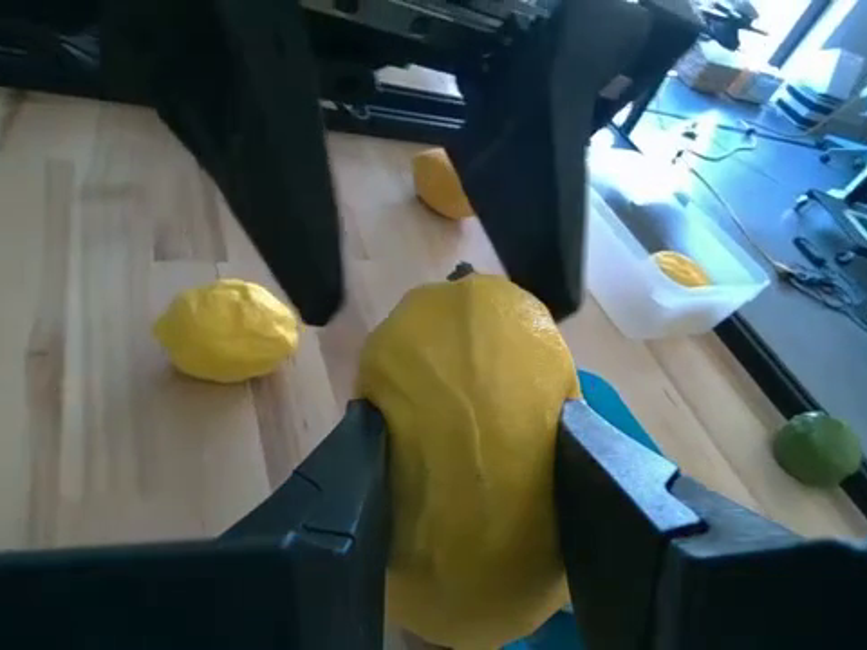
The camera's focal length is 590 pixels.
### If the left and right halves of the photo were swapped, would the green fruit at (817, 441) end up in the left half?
Yes

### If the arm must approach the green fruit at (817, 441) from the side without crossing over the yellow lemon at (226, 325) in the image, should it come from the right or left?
Right

